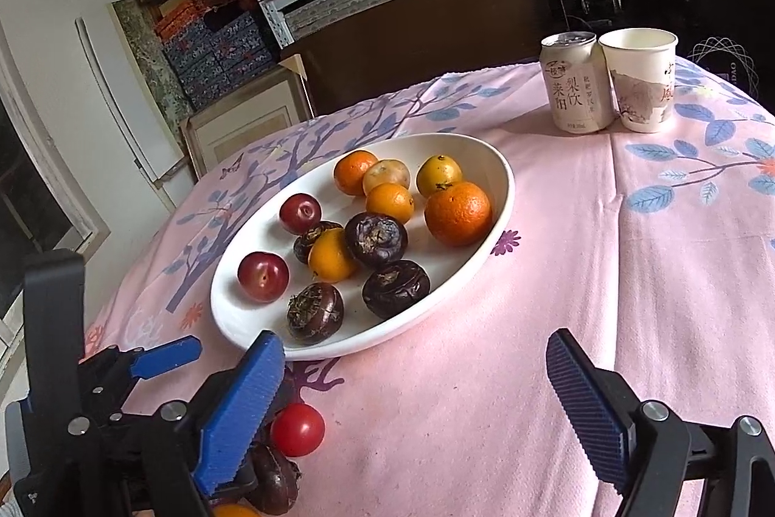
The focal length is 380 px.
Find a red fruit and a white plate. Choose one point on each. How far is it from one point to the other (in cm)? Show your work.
Red fruit: at (300, 212), depth ~ 32.5 cm
White plate: at (239, 317), depth ~ 26.2 cm
Gap in the image plane ~ 8.9 cm
Depth gap = 32.5 - 26.2 = 6.3 cm
Distance = sqrt(gap in the image plane**2 + depth gap**2) = sqrt(8.9**2 + 6.3**2) = 10.9 cm
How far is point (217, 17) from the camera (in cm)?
123.9
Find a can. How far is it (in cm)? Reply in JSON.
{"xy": [571, 58], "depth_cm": 28.3}
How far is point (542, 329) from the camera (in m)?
0.19
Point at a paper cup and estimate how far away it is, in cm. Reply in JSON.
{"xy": [639, 56], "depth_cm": 23.9}
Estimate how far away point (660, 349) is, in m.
0.15
